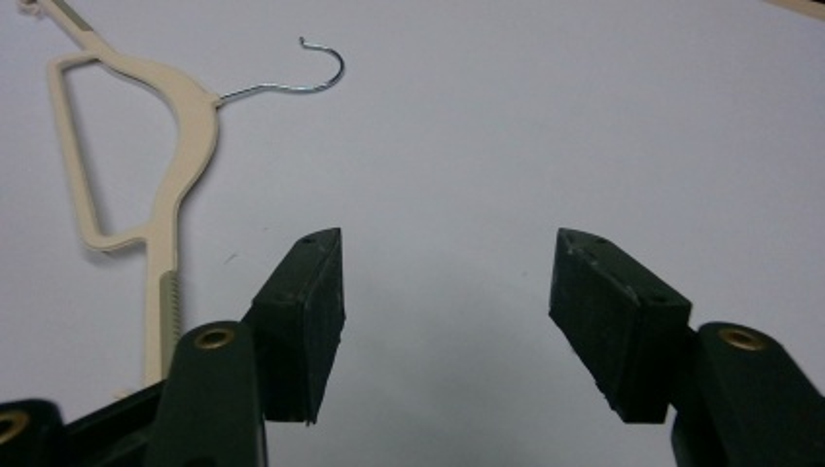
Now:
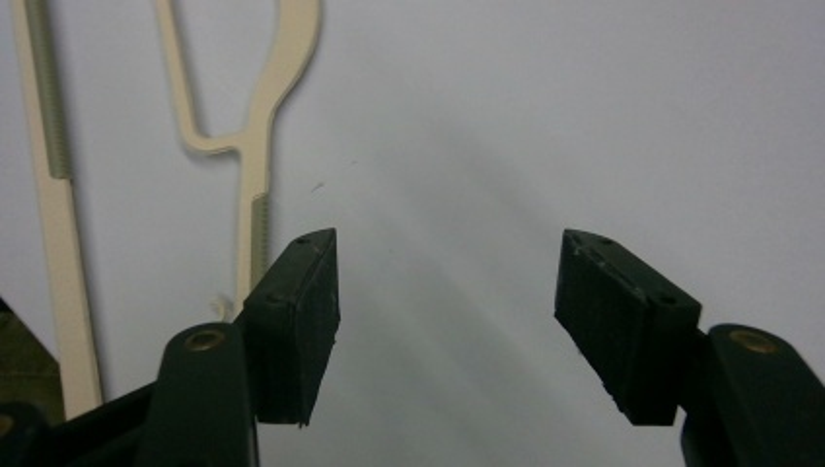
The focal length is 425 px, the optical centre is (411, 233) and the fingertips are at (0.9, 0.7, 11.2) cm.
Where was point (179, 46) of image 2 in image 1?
[82, 170]
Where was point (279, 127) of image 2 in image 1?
[185, 215]
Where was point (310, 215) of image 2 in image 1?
[225, 284]
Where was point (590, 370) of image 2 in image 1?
[582, 372]
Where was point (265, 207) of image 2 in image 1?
[175, 282]
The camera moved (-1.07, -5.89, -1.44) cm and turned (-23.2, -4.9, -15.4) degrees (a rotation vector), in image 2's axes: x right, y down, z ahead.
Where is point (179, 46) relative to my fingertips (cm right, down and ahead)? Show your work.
Same point in image 1: (82, 170)
Lens distortion: small
Without the rotation = (82, 170) rotated by (23.2, 4.9, 15.4) degrees = (134, -116)
Shift in y = -116 - 46 = -162 px
Pixels from centre = -116 - 233 = -349 px
Depth = (focal length * move down - pixels from centre * move ahead) / shift = (425 * (-5.89) - (-349) * (-1.44)) / (-162) = (-2503.25 - 502.56) / (-162) = -3005.81 / (-162) = 18.6 cm
Right of the camera ≈ -10.4 cm
Down from the camera ≈ -8.2 cm
From the fingertips = (right, down, depth) - fingertips = (-10.4, -8.2, 18.6) - (0.9, 0.7, 11.2) = (-11.3, -8.9, 7.4) cm
Would the fingertips close on that exact spot? no
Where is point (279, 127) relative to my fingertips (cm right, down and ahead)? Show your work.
Same point in image 1: (185, 215)
Lens distortion: small
Without the rotation = (185, 215) rotated by (23.2, 4.9, 15.4) degrees = (241, -28)
Shift in y = -28 - 127 = -155 px
Pixels from centre = -28 - 233 = -261 px
Depth = (focal length * move down - pixels from centre * move ahead) / shift = (425 * (-5.89) - (-261) * (-1.44)) / (-155) = (-2503.25 - 375.84) / (-155) = -2879.09 / (-155) = 18.6 cm
Right of the camera = (x - centre x) * depth / focal length = (279 - 411) * 18.6 / 425 = -5.8 cm
Down from the camera = (y - centre y) * depth / focal length = (127 - 233) * 18.6 / 425 = -4.6 cm
From the fingertips = (right, down, depth) - fingertips = (-5.8, -4.6, 18.6) - (0.9, 0.7, 11.2) = (-6.7, -5.3, 7.4) cm
Would the fingertips close on that exact spot? no
